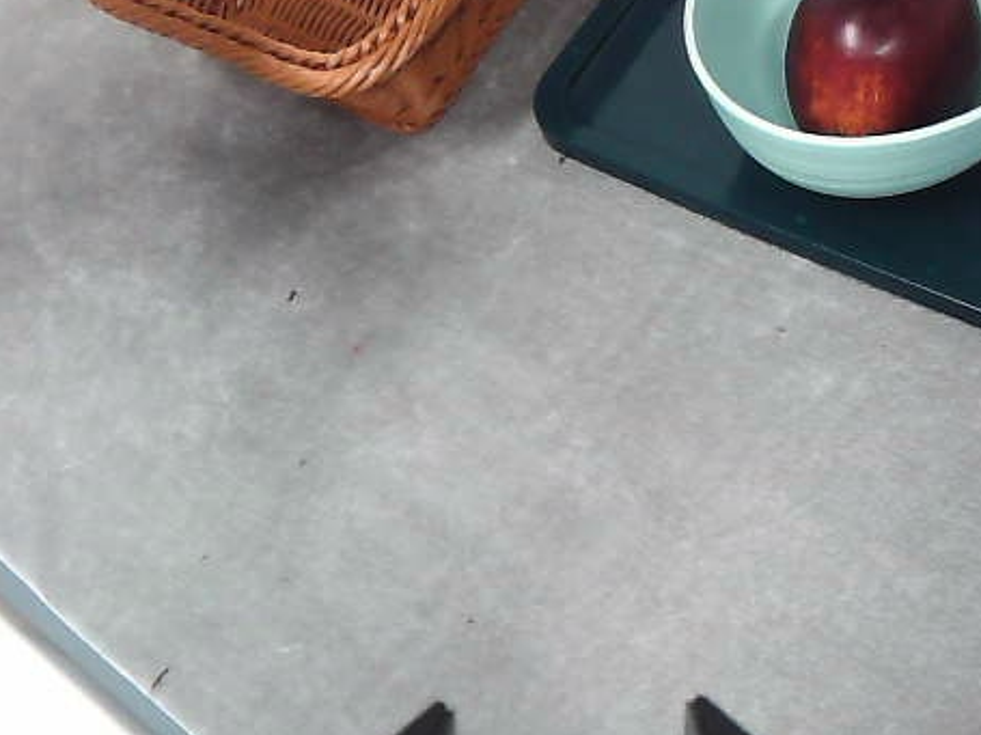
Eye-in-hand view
If this photo were placed immediately to the left of another photo, would the glossy plum be closer to the join than to this photo's outer edge? Yes
Suppose the image is mirrored so that its top and bottom trade places. Is the glossy plum then on the left or right side? Right
